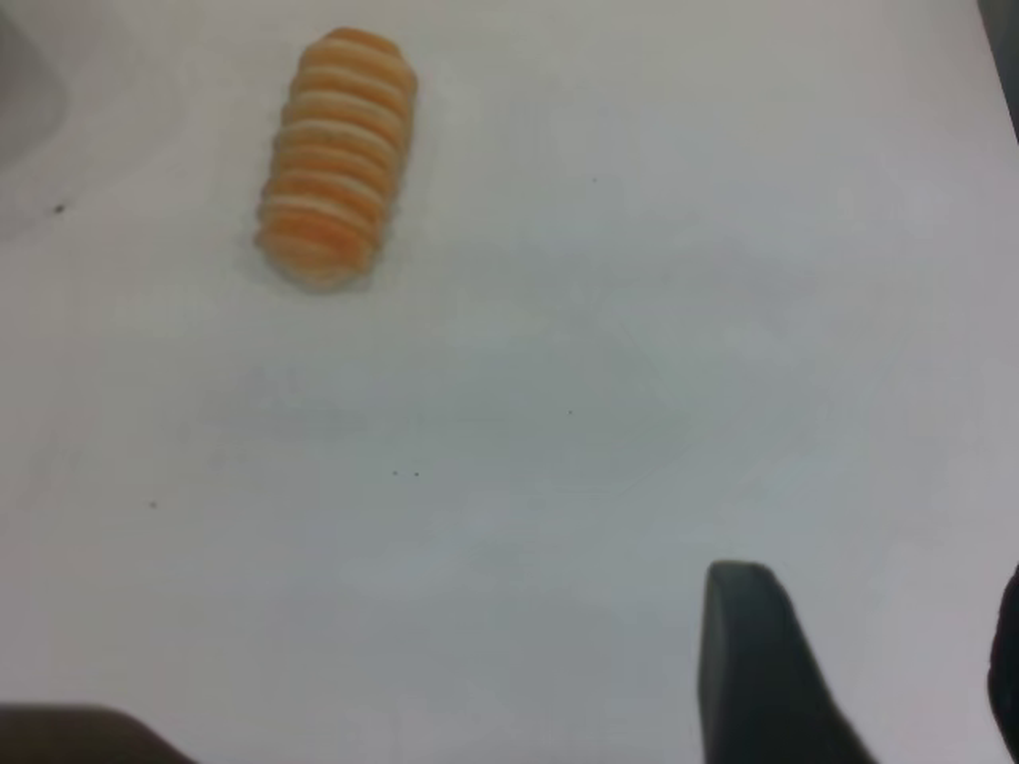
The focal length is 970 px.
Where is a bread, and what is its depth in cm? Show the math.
Pixel: (338, 156)
Edge pixels: (275, 144), (403, 174)
Span in pixels = √((403 - 275)² + (174 - 144)²) = 131 px
True span ≈ 6.4 cm
Distance from the camera = focal length × true span / span in pixels = 970 × 6.4 / 131 = 47.4 cm
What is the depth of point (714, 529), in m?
0.44
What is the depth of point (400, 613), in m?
0.42
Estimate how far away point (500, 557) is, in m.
0.43
